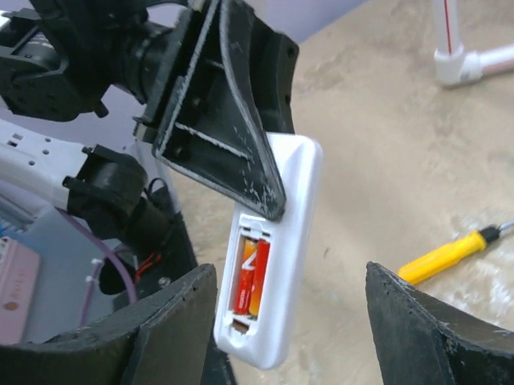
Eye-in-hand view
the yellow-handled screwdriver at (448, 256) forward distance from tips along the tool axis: 11.0 cm
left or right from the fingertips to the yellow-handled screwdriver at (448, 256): Right
